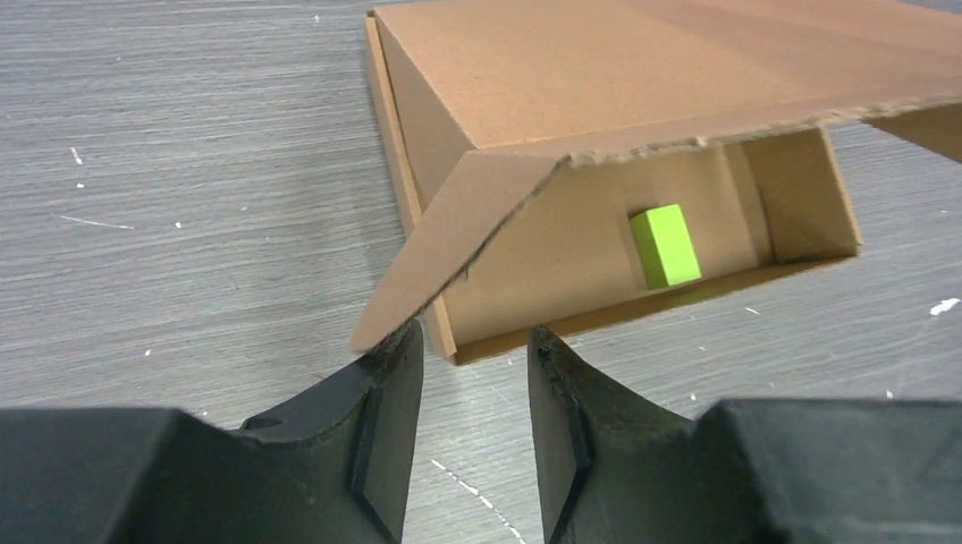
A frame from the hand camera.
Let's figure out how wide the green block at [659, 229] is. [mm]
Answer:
32 mm
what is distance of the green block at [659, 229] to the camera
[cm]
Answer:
30.8 cm
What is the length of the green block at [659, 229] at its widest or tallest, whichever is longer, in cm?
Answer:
5.0 cm
